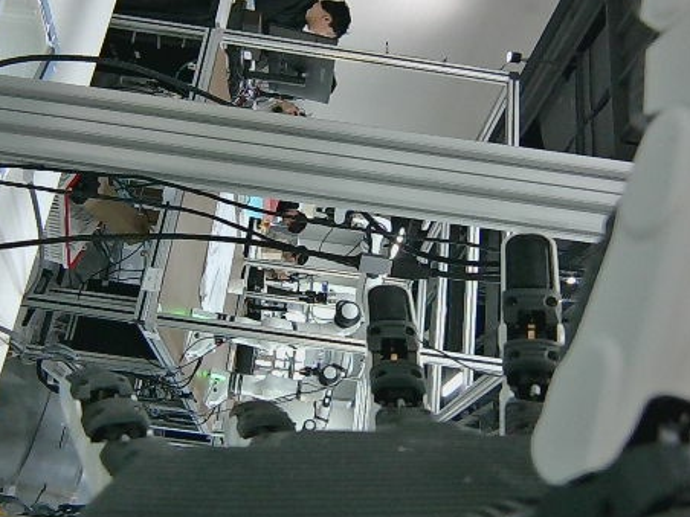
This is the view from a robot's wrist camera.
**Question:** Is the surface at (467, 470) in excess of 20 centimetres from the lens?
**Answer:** No.

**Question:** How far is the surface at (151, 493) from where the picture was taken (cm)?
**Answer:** 10.1 centimetres.

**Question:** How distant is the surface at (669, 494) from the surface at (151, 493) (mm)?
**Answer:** 68 millimetres.

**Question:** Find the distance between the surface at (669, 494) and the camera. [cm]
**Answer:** 8.5 centimetres.

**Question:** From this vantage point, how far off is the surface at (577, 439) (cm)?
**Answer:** 9.7 centimetres.

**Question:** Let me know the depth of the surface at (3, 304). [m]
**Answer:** 1.142 metres.

